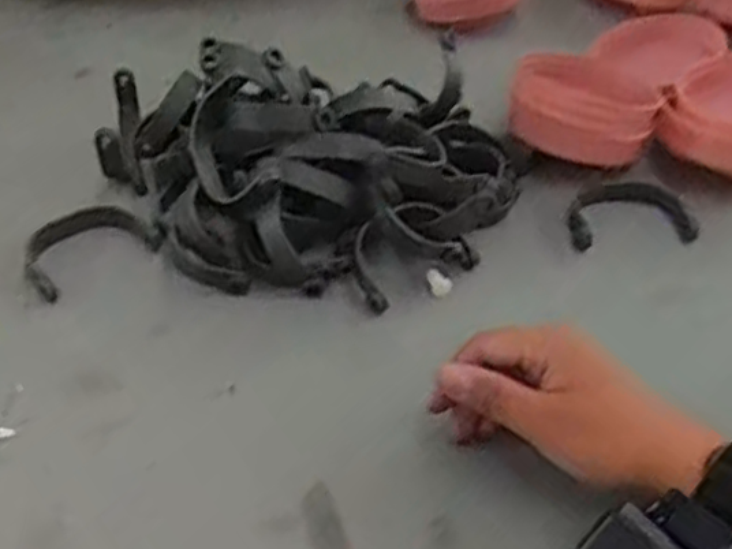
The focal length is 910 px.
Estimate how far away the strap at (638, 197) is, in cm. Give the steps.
Edge pixels: (568, 230), (696, 220)
Physical size ≈ 8.1 cm
Size in pixels = √((696 − 568)² + (230 − 220)²) = 128 px
Distance = focal length × physical size ÷ size in pixels = 910 × 8.1 ÷ 128 = 57.6 cm
